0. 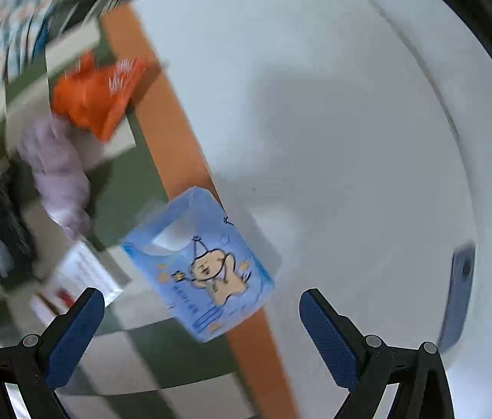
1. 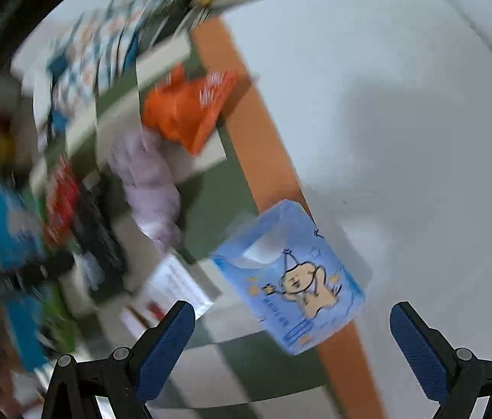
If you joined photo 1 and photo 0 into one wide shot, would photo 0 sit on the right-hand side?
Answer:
Yes
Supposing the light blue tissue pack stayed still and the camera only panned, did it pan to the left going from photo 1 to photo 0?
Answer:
No
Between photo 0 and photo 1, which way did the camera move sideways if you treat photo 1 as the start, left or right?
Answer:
Right
